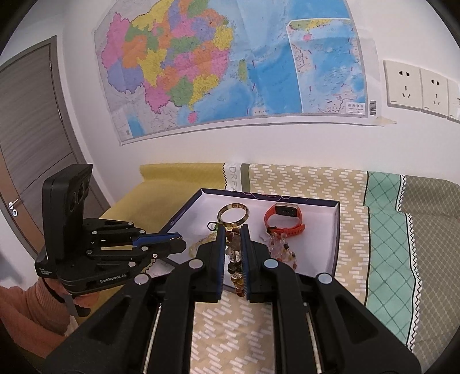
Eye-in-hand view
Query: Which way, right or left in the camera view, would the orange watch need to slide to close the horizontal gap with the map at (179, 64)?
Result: Left.
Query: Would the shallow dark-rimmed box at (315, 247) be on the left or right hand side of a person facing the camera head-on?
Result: Left.
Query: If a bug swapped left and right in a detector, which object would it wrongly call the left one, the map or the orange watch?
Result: The orange watch.
